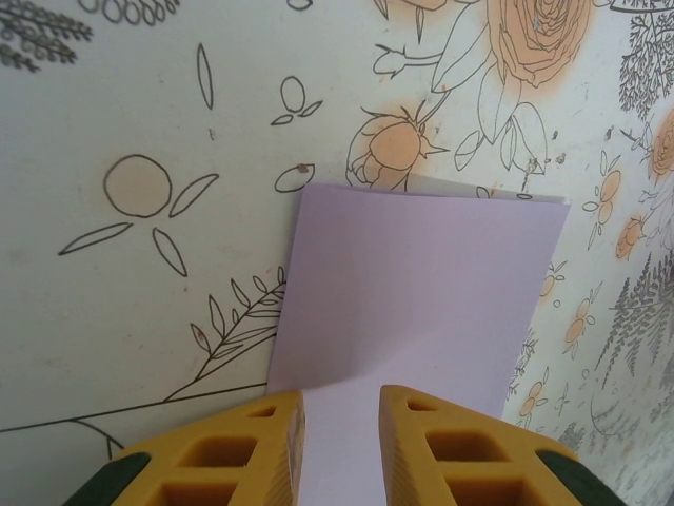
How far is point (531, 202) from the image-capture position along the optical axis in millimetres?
119

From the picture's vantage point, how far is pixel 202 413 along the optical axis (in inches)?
3.15

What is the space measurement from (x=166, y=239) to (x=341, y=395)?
58 mm

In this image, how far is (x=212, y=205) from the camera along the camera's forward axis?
0.067 meters

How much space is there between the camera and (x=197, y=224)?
67mm

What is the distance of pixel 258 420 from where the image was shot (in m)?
0.075

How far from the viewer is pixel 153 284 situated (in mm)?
66

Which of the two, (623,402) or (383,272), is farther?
(623,402)

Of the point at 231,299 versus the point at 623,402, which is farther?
the point at 623,402

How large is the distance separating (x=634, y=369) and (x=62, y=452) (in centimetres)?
28.5

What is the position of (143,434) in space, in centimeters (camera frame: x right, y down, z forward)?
(-3.4, 3.3, 7.4)

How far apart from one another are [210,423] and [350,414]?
0.135 ft

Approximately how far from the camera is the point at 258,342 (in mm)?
82

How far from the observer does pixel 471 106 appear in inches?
3.66

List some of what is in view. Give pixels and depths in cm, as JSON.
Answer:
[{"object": "paper", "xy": [421, 274], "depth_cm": 10.1}]

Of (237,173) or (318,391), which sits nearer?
(237,173)

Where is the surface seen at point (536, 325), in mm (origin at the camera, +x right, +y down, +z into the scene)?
(73, 26, 148)

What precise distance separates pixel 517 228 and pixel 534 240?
0.040ft
